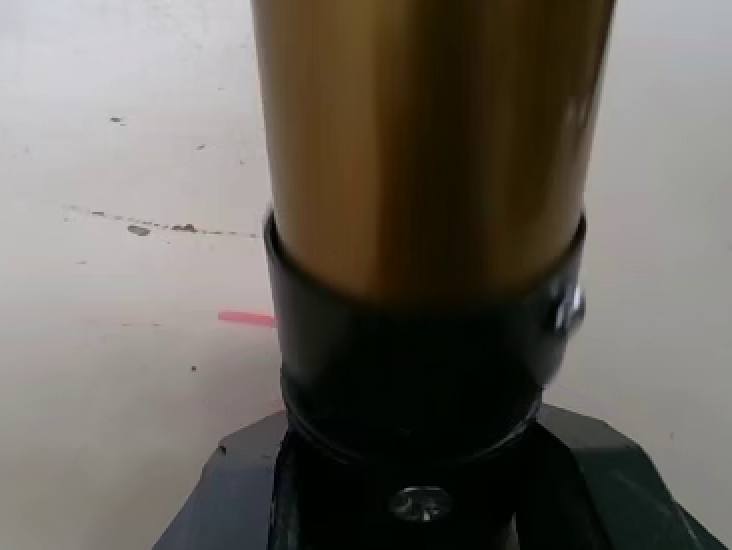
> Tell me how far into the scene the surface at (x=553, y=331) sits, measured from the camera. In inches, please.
Approximately 2.8 in.
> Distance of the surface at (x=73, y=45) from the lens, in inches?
Approximately 7.3 in.
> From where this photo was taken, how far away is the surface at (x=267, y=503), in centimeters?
Approximately 7.0 cm.
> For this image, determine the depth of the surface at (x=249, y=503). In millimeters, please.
Approximately 70 mm.
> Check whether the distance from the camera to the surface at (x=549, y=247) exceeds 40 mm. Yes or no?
Yes.
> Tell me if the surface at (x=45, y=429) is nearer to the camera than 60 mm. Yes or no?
No.
